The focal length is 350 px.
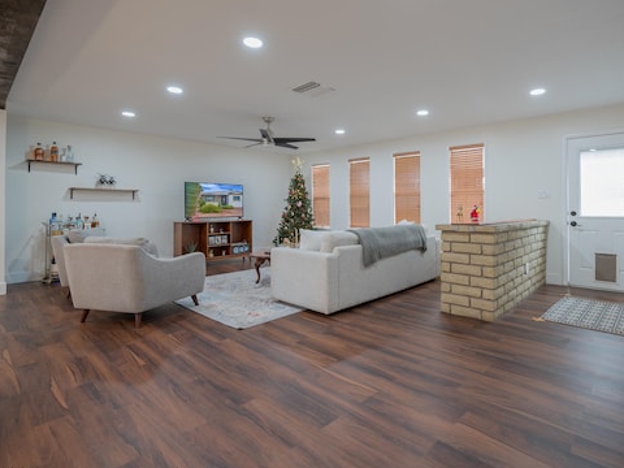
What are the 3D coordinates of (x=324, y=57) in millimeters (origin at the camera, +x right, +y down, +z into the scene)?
(135, -1680, 3260)

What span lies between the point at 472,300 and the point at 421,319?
0.56 metres

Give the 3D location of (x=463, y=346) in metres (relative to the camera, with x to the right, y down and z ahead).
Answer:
(1.25, 0.92, 2.74)

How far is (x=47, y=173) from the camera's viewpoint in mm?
6153

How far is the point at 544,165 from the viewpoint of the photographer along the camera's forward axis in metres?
4.87

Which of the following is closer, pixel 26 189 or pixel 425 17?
pixel 425 17

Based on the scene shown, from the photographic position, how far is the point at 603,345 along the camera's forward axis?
103 inches

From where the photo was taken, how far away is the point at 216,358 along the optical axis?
277cm

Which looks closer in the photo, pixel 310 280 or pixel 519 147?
pixel 310 280

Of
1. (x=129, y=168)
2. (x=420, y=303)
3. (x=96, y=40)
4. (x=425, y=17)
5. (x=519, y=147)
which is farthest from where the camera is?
(x=129, y=168)

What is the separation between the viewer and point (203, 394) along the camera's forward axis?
224 cm

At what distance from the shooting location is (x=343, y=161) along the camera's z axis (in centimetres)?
785

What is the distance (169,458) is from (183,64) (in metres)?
3.35

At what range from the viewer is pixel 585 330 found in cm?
295

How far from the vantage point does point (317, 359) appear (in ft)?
8.71

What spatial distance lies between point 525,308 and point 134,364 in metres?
3.82

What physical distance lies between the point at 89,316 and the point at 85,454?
8.50ft

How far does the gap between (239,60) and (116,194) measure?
4505 mm

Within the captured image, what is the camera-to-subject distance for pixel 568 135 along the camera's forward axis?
460 centimetres

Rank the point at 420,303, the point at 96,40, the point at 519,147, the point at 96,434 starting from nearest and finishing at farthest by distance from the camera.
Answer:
1. the point at 96,434
2. the point at 96,40
3. the point at 420,303
4. the point at 519,147

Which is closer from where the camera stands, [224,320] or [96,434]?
[96,434]

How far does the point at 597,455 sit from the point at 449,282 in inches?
88.2

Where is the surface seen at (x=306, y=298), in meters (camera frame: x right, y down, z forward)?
(-0.04, 0.70, 3.84)
